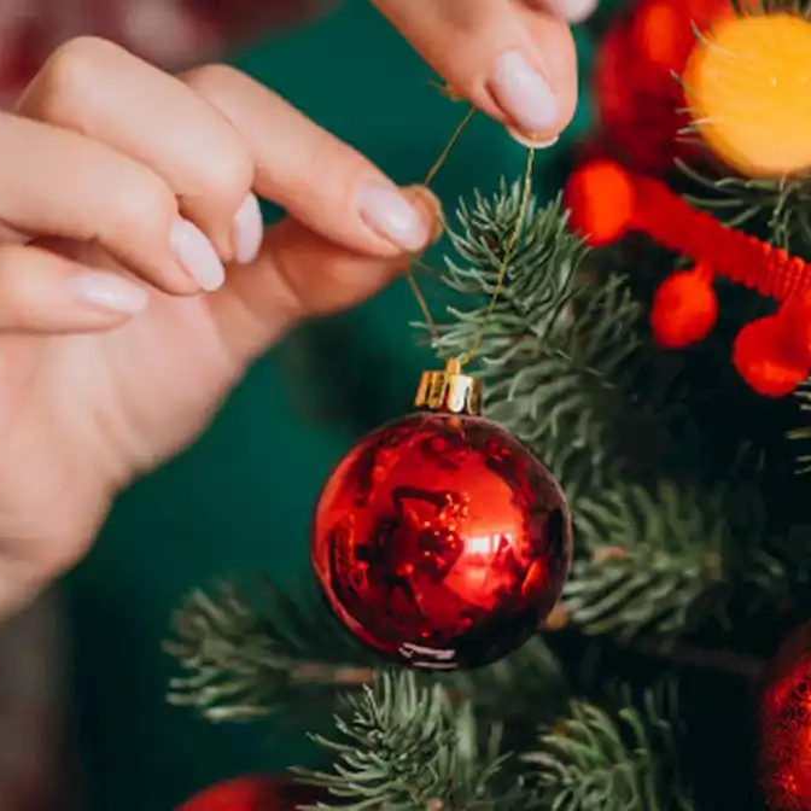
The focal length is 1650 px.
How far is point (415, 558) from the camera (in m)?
0.322
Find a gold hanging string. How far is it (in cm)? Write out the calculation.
Pixel: (507, 244)
Edges: (461, 365), (476, 111)
Size in the image = √((476 − 461)² + (365 − 111)²) = 254 px
Real size ≈ 5.3 cm
Distance from the camera = focal length × real size ÷ size in the image = 1650 × 5.3 ÷ 254 = 34.4 cm
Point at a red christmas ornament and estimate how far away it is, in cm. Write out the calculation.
Pixel: (442, 535)
Edges: (442, 667), (448, 365)
Size in the image = √((448 − 442)² + (667 − 365)²) = 302 px
Real size ≈ 6.0 cm
Distance from the camera = focal length × real size ÷ size in the image = 1650 × 6.0 ÷ 302 = 32.8 cm
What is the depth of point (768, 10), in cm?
34.2
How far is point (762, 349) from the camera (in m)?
0.336
